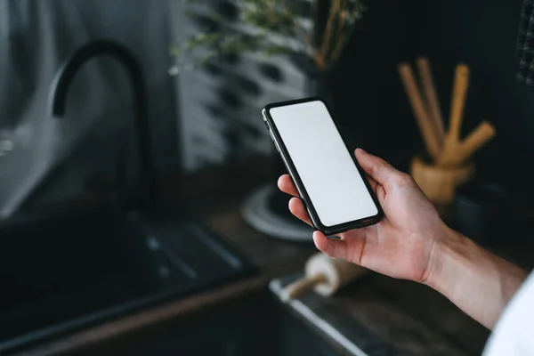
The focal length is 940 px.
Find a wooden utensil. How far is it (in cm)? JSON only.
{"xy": [455, 116], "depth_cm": 175.9}
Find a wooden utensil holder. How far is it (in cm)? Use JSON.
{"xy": [440, 179], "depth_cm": 177.3}
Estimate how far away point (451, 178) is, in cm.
177.2
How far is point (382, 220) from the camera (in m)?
1.389
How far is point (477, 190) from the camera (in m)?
1.732
